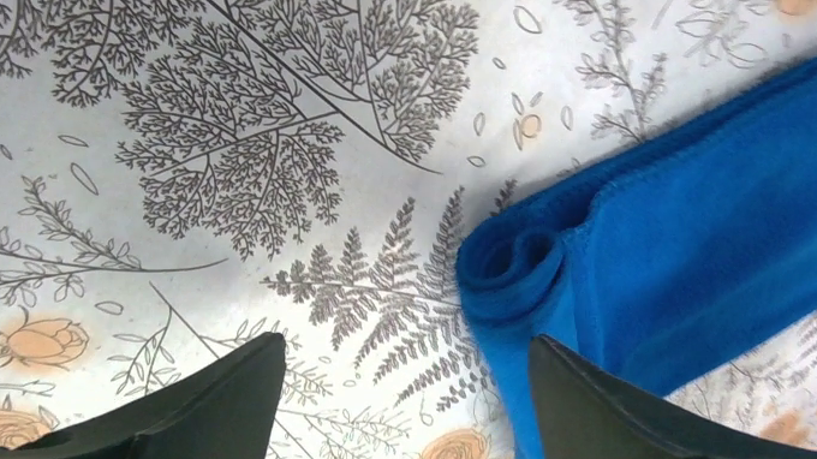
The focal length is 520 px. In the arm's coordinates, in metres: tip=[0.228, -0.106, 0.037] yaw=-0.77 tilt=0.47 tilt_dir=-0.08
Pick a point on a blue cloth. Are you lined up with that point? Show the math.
Blue cloth: at (661, 261)
Going straight down, the gripper lands at: (368, 281)
Gap right in the image ≈ 0.121 m
Gap up in the image ≈ -0.011 m, after correcting for the viewing angle (in raw pixels, the point is above the landing spot)
Image right, in the arm's axes = (cos(yaw), sin(yaw)) = (cos(-0.77), sin(-0.77)) = (0.718, -0.696)
Image up, in the arm's axes = (-sin(yaw), cos(yaw)) = (0.696, 0.718)
Move = gap right × image right + gap up × image up = 0.121 × (0.718, -0.696) + (-0.011) × (0.696, 0.718) = (0.079, -0.092) m
Target = tip + move = (0.228, -0.106) + (0.079, -0.092) = (0.307, -0.198) m
Distance to move = √(0.079² + (-0.092)²) = 0.121 m
Lined up (within 0.02 m)? 0.121 ≥ 0.02, so no
